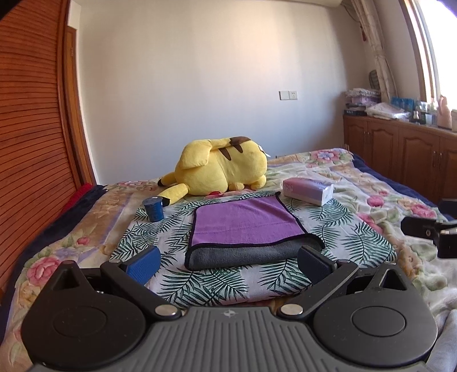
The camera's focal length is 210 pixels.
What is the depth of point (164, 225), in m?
0.626
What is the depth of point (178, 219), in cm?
65.4
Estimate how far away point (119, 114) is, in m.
1.639
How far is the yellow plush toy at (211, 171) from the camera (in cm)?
85.6
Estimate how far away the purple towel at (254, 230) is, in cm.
54.7
